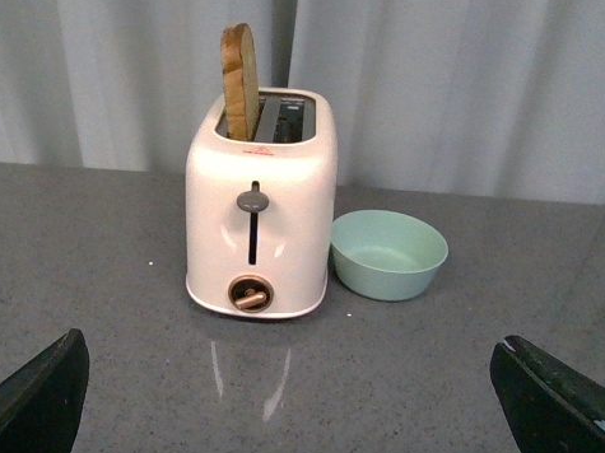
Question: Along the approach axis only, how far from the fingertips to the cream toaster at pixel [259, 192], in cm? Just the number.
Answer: 26.4

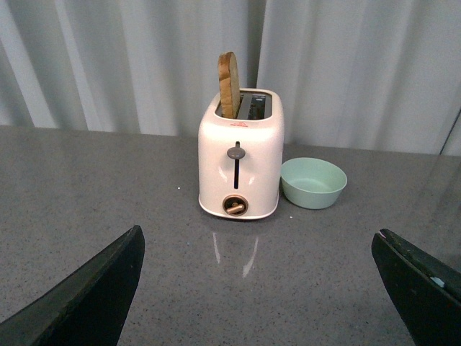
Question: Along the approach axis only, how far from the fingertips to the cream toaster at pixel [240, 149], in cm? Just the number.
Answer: 26.6

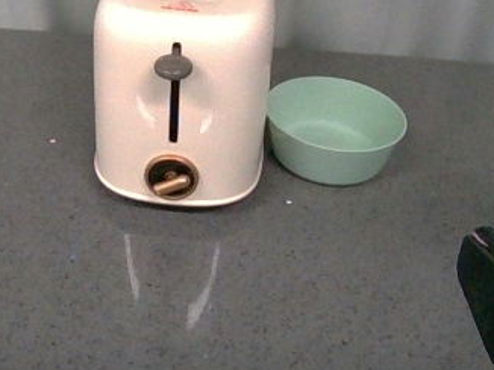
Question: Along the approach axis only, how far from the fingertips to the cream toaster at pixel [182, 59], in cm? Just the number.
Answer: 26.5

